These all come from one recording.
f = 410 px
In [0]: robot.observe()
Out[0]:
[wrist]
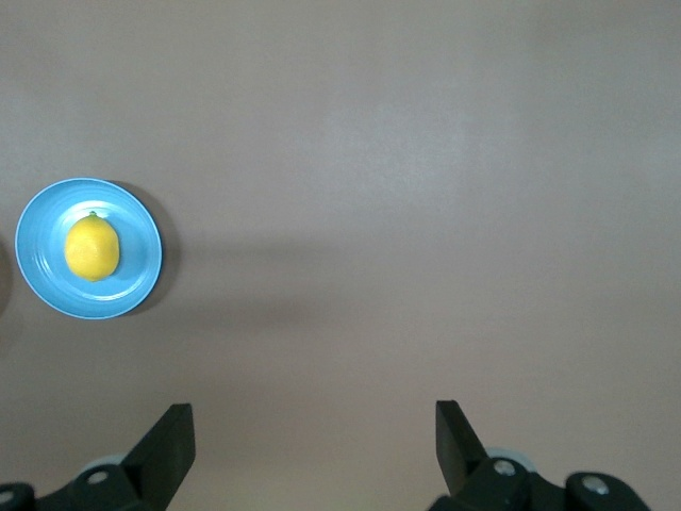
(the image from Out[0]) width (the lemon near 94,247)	8 centimetres
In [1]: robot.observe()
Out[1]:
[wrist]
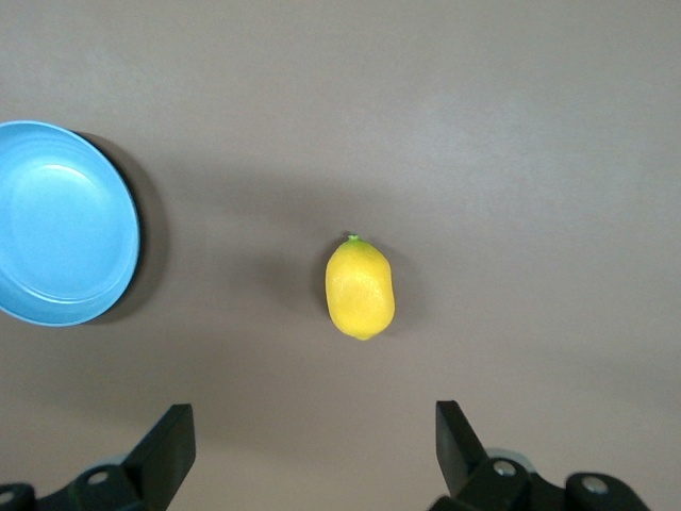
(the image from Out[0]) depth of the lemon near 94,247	53 centimetres
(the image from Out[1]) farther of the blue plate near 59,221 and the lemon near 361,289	the blue plate
